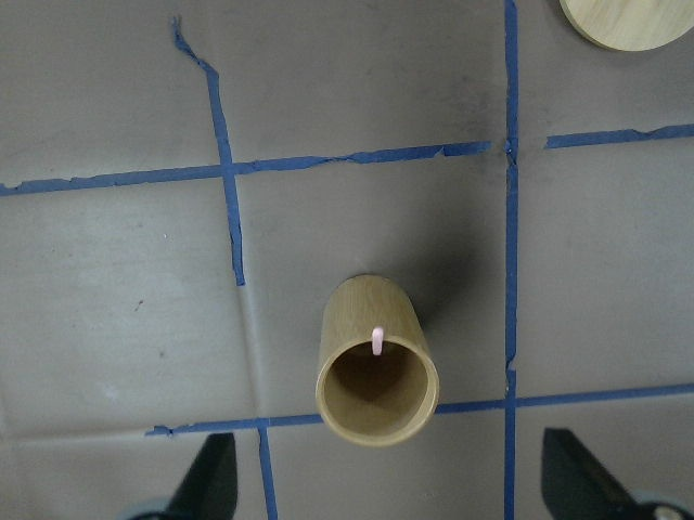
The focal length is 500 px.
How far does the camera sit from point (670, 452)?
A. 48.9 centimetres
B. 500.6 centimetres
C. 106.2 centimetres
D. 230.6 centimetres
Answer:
A. 48.9 centimetres
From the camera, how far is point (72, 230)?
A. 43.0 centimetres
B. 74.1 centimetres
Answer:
A. 43.0 centimetres
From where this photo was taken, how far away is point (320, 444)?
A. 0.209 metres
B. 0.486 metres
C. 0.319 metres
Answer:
B. 0.486 metres
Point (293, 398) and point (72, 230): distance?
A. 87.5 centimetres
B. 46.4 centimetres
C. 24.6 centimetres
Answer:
C. 24.6 centimetres
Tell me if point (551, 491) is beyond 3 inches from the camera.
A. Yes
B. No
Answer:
A. Yes
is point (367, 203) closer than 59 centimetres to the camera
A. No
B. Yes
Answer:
B. Yes
